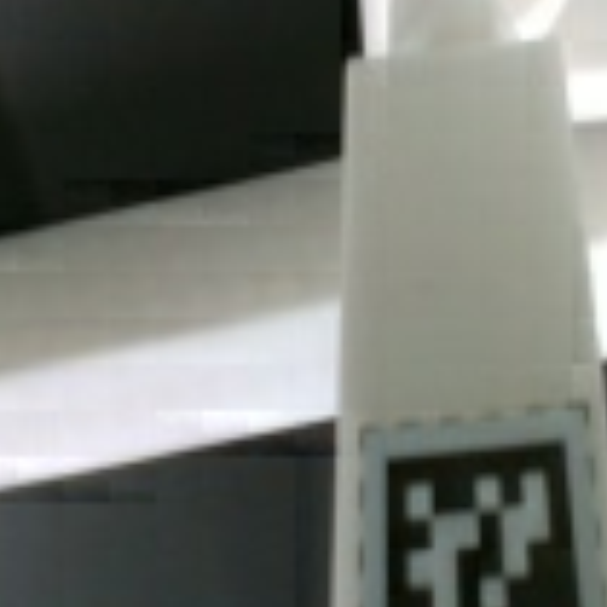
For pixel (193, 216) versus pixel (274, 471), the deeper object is pixel (274, 471).
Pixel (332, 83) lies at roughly 22.0 cm from the camera.
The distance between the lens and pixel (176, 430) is 22.4 cm.
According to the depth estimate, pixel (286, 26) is 21.5 cm from the camera.
